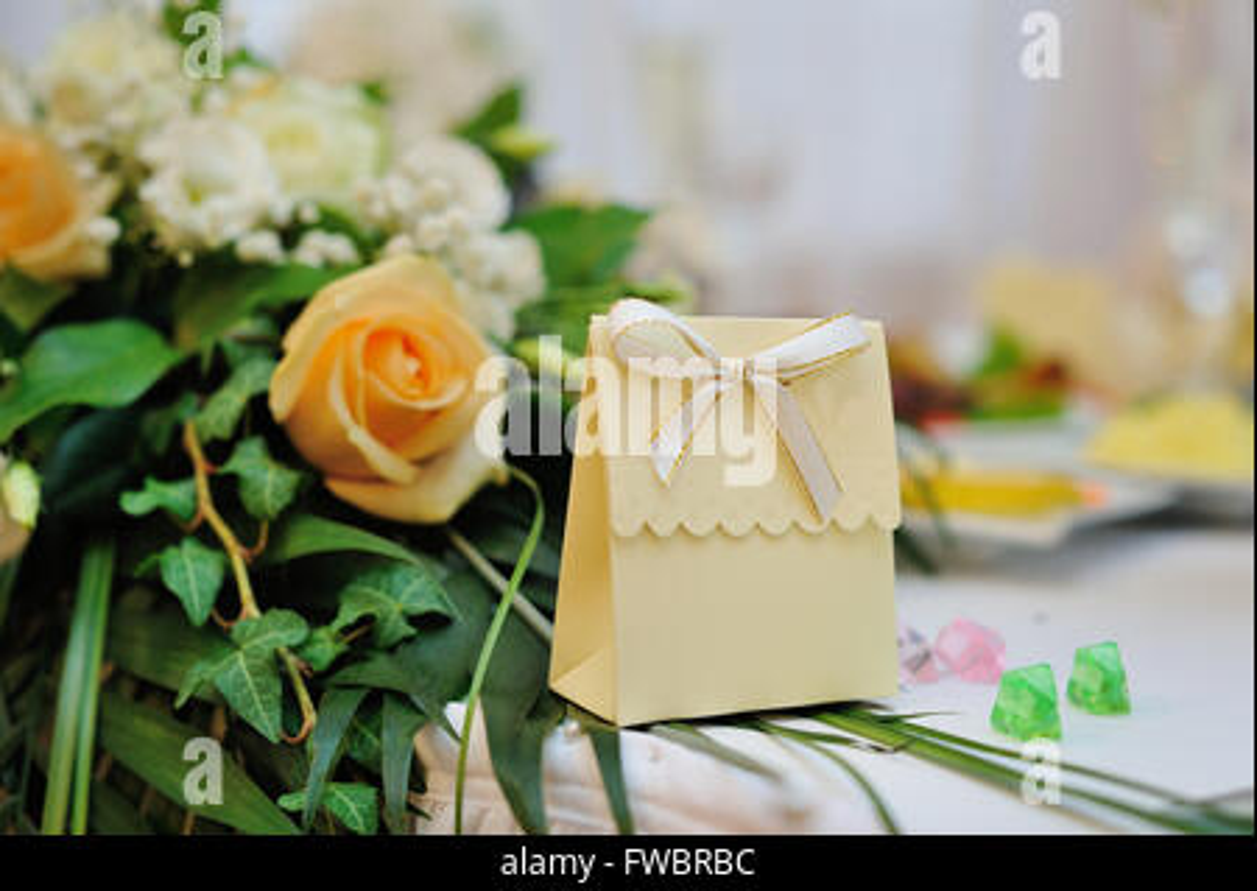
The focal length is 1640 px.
(1) Can you estimate how wide the pink gem candy at (970, 652) actually is?
Solution: 0.7 inches
(2) Could a parallel gripper set to 2.2 inches close around the cream gift bag? Write 1 for yes and 0 for no.
Solution: 0
(3) Do you know how wide the white ribbon bow is?
Solution: 2.0 inches
